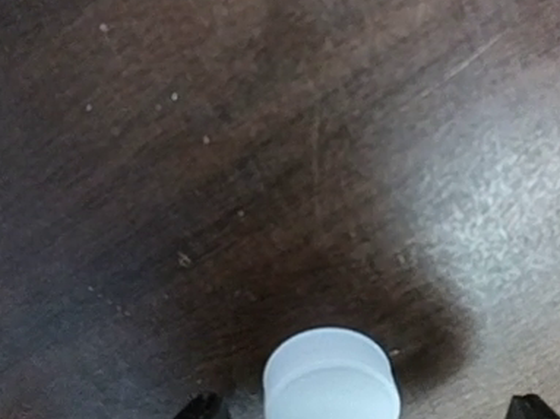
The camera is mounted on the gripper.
the point at (x=338, y=183) depth:
9.5 centimetres.
real distance the point at (x=125, y=83) to the point at (x=538, y=174):
8.7 centimetres.
spatial distance the point at (x=506, y=345) to the point at (x=448, y=286):
2.4 centimetres.
